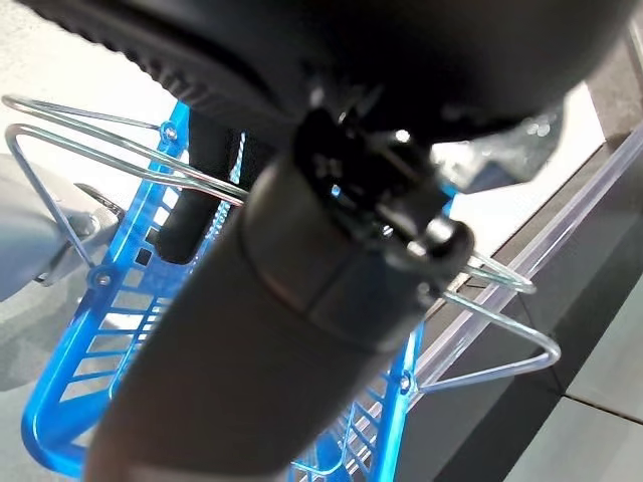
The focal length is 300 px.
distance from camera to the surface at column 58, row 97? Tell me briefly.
Maybe 465 mm.

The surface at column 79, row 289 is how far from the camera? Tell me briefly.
Roughly 444 mm from the viewpoint.

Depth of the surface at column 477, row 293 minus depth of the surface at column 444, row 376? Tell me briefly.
89 mm, approximately.

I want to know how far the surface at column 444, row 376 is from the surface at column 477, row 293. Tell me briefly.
Just about 201 mm.

